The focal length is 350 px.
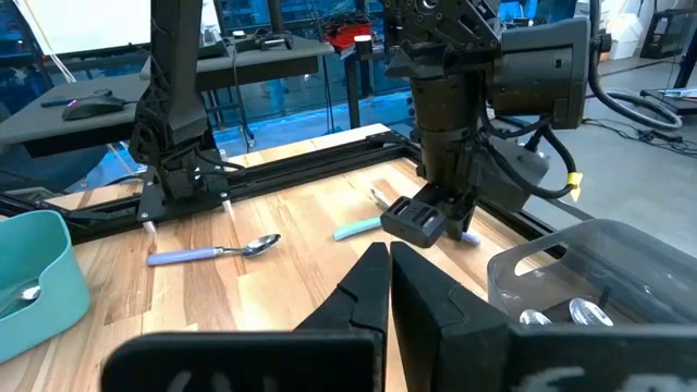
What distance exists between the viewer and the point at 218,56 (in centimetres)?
87.7

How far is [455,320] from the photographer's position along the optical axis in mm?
61

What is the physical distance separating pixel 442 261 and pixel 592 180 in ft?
7.349

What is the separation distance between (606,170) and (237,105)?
293.5 cm

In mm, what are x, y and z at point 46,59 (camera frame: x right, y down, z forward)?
(-1989, -878, 2255)

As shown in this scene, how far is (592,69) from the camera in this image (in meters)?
0.249

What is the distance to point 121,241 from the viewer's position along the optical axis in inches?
18.63

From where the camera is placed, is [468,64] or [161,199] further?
[161,199]

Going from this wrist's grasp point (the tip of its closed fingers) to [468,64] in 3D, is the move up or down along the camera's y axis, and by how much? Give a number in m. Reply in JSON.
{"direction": "up", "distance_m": 0.116}

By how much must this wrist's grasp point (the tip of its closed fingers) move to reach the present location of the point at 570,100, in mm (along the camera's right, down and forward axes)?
(141, -86, 139)

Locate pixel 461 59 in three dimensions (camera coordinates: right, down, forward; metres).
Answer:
(0.078, -0.101, 0.261)

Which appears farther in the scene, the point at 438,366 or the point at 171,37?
the point at 171,37

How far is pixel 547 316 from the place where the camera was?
12.05 inches

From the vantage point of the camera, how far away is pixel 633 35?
4483 mm

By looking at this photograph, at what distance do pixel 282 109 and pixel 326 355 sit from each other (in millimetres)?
3585

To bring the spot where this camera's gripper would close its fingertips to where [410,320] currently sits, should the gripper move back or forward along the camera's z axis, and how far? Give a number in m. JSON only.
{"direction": "back", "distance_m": 0.032}

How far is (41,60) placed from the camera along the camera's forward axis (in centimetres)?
227.3

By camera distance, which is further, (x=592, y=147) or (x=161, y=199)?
(x=592, y=147)

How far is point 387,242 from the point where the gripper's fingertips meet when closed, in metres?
0.321

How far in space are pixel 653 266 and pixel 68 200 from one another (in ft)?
2.556

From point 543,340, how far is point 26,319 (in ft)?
1.409

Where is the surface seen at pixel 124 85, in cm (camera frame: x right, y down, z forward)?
(-68.8, -32.9, 104.7)

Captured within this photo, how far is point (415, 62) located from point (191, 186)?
37.7 cm

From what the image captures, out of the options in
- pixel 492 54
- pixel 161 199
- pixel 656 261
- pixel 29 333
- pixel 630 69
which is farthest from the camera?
pixel 630 69

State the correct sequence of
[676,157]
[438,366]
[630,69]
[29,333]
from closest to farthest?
[438,366]
[29,333]
[676,157]
[630,69]

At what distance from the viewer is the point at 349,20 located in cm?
245.3

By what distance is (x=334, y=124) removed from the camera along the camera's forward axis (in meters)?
3.207
